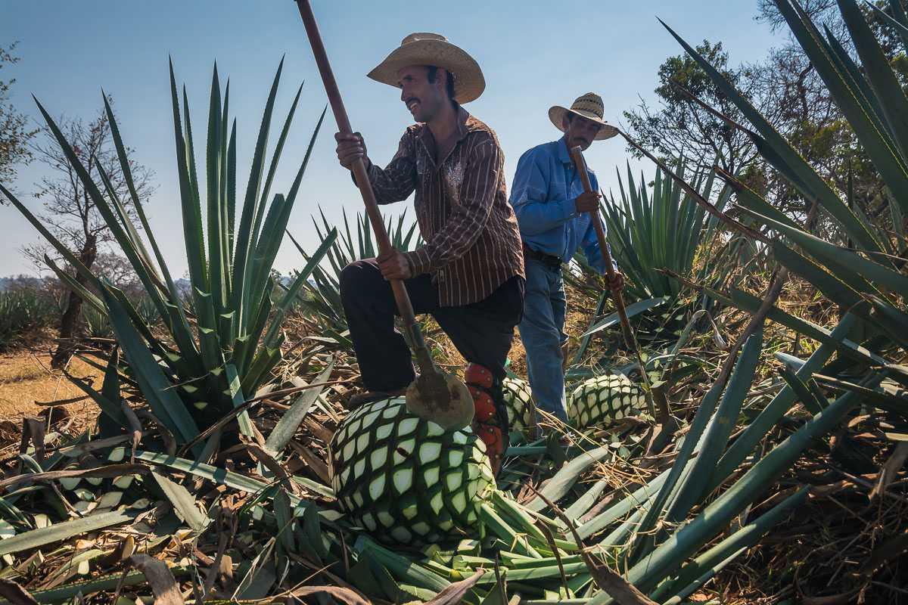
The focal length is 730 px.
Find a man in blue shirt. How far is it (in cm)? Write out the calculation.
Location: (557, 240)
Edge pixels: (540, 408), (578, 98)
Size in pixels = √((578 − 540)² + (408 − 98)²) = 312 px
Physical size ≈ 154.0 cm
Distance from the camera = focal length × physical size ÷ size in pixels = 730 × 154.0 ÷ 312 = 360.3 cm
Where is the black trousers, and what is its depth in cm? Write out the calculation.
Location: (457, 322)
Edge pixels: (348, 320), (514, 326)
Size in pixels = √((514 − 348)² + (326 − 320)²) = 166 px
Physical size ≈ 62.4 cm
Distance from the camera = focal length × physical size ÷ size in pixels = 730 × 62.4 ÷ 166 = 274.4 cm
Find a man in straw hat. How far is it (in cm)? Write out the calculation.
Location: (448, 230)
Edge pixels: (433, 33), (495, 462)
Size in pixels = √((495 − 433)² + (462 − 33)²) = 433 px
Physical size ≈ 169.3 cm
Distance from the camera = focal length × physical size ÷ size in pixels = 730 × 169.3 ÷ 433 = 285.4 cm
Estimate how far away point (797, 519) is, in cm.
175.7
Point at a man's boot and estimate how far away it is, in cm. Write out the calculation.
Location: (489, 412)
Edge pixels: (477, 364), (496, 476)
Size in pixels = √((496 − 477)² + (476 − 364)²) = 114 px
Physical size ≈ 42.4 cm
Distance from the camera = focal length × physical size ÷ size in pixels = 730 × 42.4 ÷ 114 = 271.5 cm
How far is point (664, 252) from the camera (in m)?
4.748
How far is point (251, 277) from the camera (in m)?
2.614
